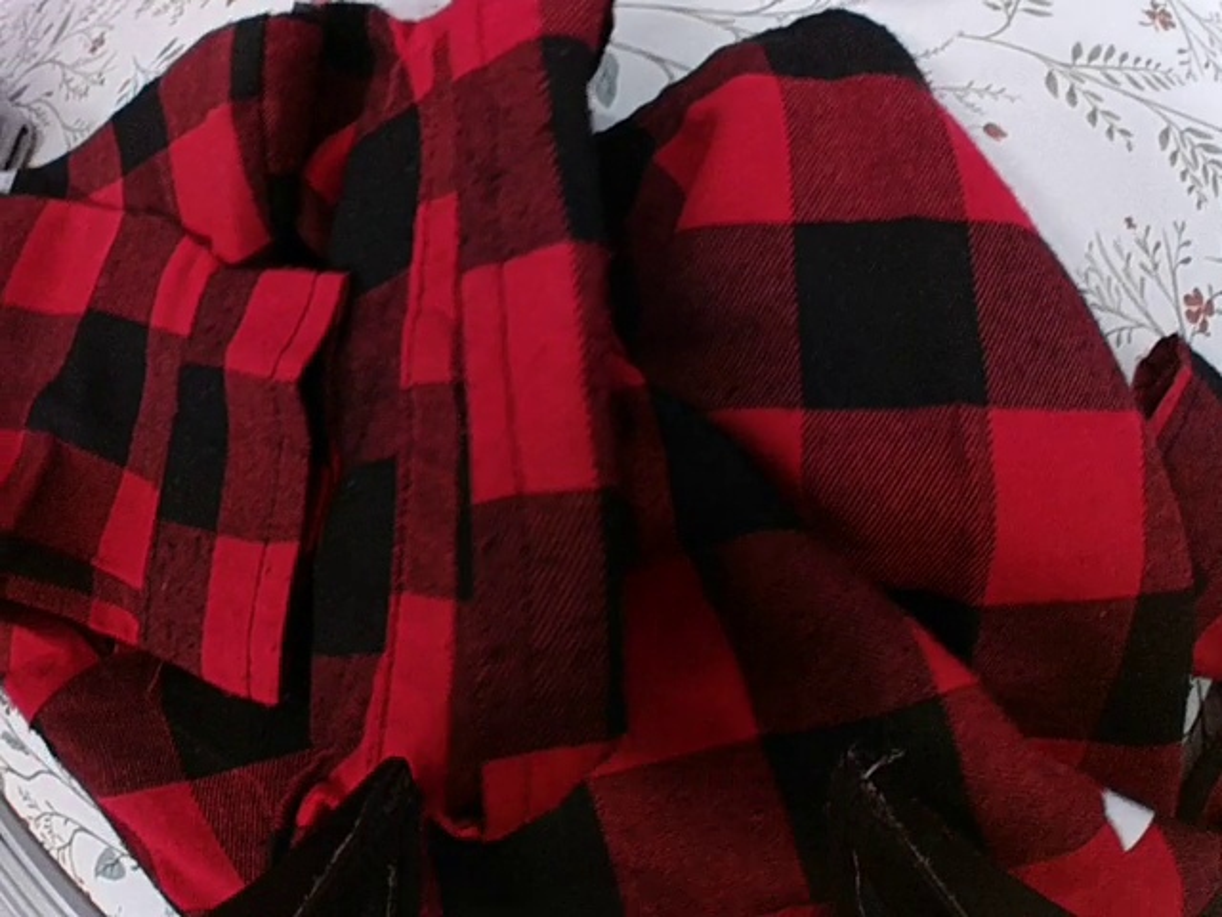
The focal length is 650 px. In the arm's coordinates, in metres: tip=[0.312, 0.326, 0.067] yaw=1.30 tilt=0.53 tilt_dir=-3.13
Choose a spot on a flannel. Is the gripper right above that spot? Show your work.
Flannel: at (642, 469)
Spot straight below the gripper: (637, 750)
Offset right in the picture ~ 0.000 m
Offset up in the picture ~ 0.051 m
Picture right, in the arm's axes = (cos(yaw), sin(yaw)) = (cos(1.30), sin(1.30)) = (0.267, 0.964)
Picture up, in the arm's axes = (-sin(yaw), cos(yaw)) = (-0.964, 0.267)
Move = offset right * picture right + offset up * picture up = 0.000 * (0.267, 0.964) + 0.051 * (-0.964, 0.267) = (-0.049, 0.014) m
New position = tip + move = (0.312, 0.326) + (-0.049, 0.014) = (0.263, 0.340) m
Length of the move = sqrt((-0.049)**2 + 0.014**2) = 0.051 m
Lined up (within 0.02 m)? 0.051 >= 0.02, so no
